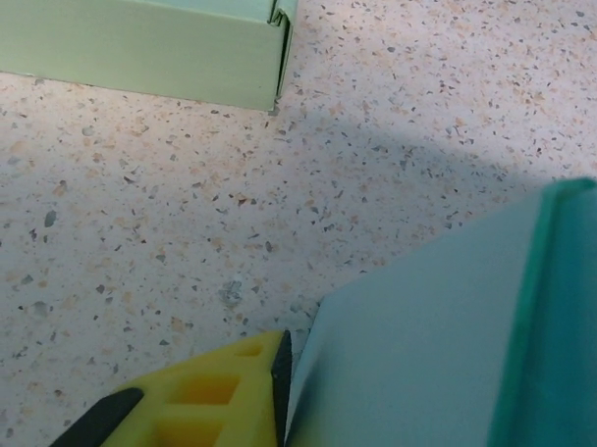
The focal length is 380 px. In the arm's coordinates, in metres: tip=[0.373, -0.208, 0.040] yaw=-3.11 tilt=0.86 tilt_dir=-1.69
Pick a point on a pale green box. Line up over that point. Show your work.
Pale green box: at (187, 37)
Spot straight below the gripper: (319, 351)
Gap right in the picture ≈ -0.043 m
Gap up in the picture ≈ 0.091 m
Picture right, in the arm's axes = (cos(yaw), sin(yaw)) = (cos(-3.11), sin(-3.11)) = (-1.000, -0.032)
Picture up, in the arm's axes = (-sin(yaw), cos(yaw)) = (0.032, -1.000)
Move = gap right * picture right + gap up * picture up = -0.043 * (-1.000, -0.032) + 0.091 * (0.032, -1.000) = (0.046, -0.090) m
Target = tip + move = (0.373, -0.208) + (0.046, -0.090) = (0.419, -0.298) m
Distance to move = sqrt(0.046^2 + (-0.090)^2) = 0.101 m
Lined up before moving (within 0.02 m)? 0.101 >= 0.02, so no
